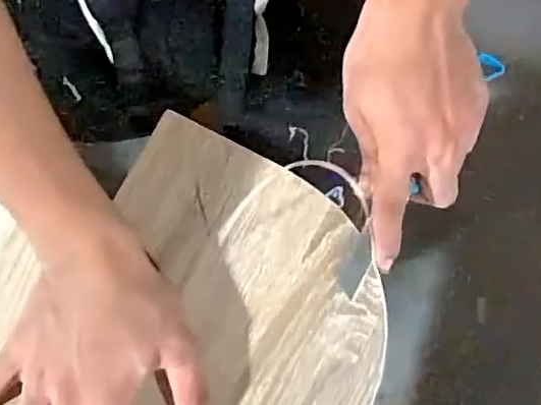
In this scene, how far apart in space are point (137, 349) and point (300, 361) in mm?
112

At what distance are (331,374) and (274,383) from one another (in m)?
0.039

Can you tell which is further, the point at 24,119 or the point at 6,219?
the point at 6,219

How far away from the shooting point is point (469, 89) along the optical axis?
0.432m

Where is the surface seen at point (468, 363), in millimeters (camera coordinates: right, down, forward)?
(462, 378, 1505)

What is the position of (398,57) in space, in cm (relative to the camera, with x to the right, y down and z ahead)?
(8.3, -9.4, 41.3)

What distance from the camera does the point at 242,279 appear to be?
17.33 inches

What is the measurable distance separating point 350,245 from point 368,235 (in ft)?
0.046

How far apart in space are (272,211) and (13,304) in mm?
193

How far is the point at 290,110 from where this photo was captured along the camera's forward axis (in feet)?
2.055

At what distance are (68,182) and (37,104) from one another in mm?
48

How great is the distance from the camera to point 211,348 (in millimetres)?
429

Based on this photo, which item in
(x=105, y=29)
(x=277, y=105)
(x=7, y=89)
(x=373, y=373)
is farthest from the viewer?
(x=277, y=105)

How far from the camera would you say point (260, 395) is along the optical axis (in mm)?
422

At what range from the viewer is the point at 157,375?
0.418 meters

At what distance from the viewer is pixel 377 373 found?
1.413ft

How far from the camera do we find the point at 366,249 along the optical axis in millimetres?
446

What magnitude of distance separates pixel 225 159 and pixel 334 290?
0.399ft

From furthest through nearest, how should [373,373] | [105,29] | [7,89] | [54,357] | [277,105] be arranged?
[277,105] > [105,29] > [373,373] > [54,357] > [7,89]

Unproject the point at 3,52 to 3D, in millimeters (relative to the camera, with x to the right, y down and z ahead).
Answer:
(-146, -82, 340)

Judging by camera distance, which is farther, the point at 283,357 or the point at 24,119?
the point at 283,357

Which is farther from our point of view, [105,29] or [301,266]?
[105,29]

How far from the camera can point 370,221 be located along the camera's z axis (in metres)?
0.443
